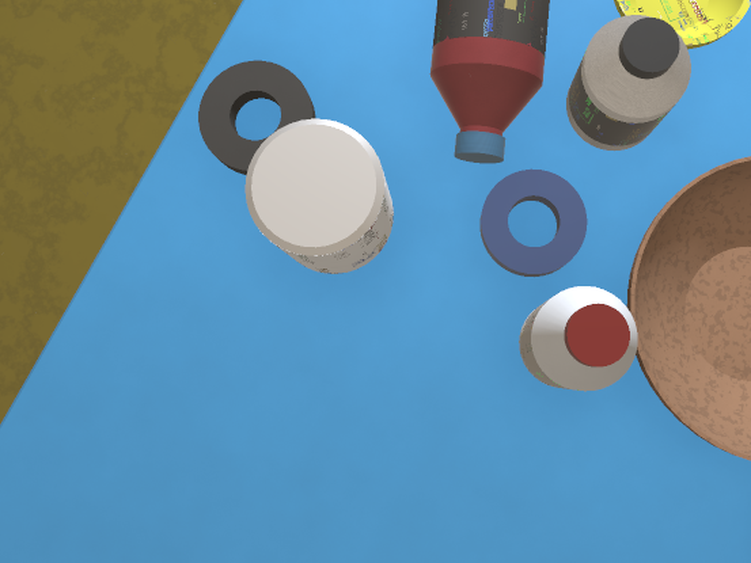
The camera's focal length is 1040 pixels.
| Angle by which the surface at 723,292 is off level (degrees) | 0 |
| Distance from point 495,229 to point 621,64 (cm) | 14 |
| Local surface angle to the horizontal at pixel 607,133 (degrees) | 90 |
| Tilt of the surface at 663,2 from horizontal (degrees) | 0 |
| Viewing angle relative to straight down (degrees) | 6 |
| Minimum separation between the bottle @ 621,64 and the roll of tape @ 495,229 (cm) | 3 |
